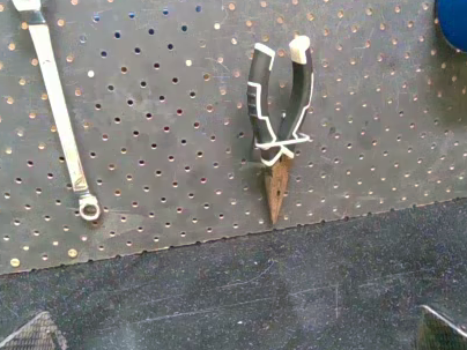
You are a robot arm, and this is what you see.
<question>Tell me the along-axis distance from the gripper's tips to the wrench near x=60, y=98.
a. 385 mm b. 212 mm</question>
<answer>b. 212 mm</answer>
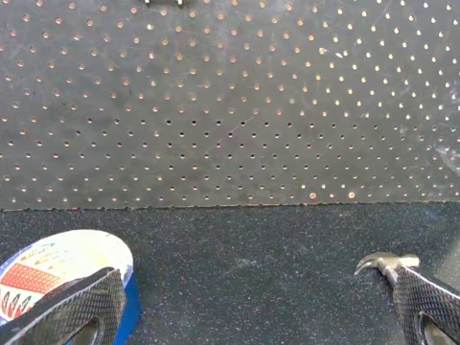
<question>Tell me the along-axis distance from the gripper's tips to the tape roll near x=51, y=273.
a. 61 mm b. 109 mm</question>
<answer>b. 109 mm</answer>
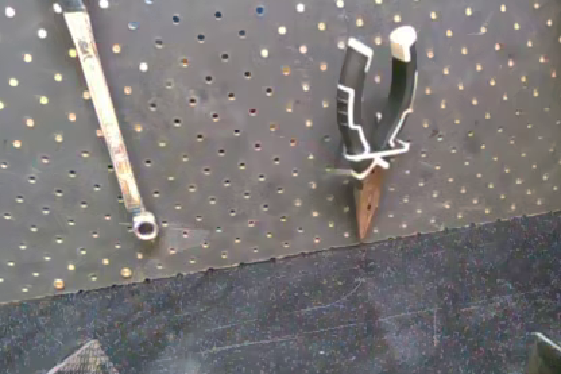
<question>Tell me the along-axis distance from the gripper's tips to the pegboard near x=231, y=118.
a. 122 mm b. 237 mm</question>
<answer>b. 237 mm</answer>
